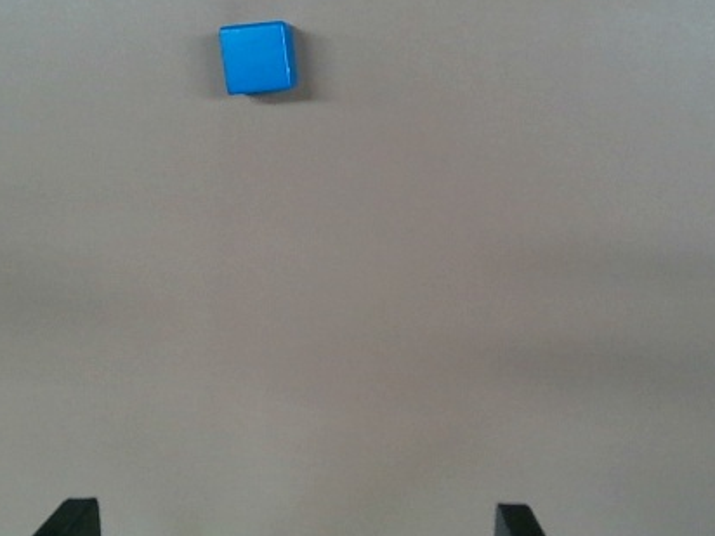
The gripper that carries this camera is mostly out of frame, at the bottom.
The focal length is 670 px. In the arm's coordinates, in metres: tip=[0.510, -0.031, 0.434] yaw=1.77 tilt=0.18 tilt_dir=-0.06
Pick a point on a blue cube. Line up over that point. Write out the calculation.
Blue cube: at (259, 51)
Spot straight below the gripper: (354, 201)
Gap right in the image ≈ -0.069 m
Gap up in the image ≈ 0.123 m
Image right, in the arm's axes = (cos(yaw), sin(yaw)) = (cos(1.77), sin(1.77)) = (-0.198, 0.980)
Image up, in the arm's axes = (-sin(yaw), cos(yaw)) = (-0.980, -0.198)
Move = gap right × image right + gap up × image up = -0.069 × (-0.198, 0.980) + 0.123 × (-0.980, -0.198) = (-0.107, -0.092) m
Goal = tip + move = (0.510, -0.031) + (-0.107, -0.092) = (0.403, -0.123) m
Distance to move = √((-0.107)² + (-0.092)²) = 0.141 m
Lined up to begin with (within 0.02 m)? 0.141 ≥ 0.02, so no
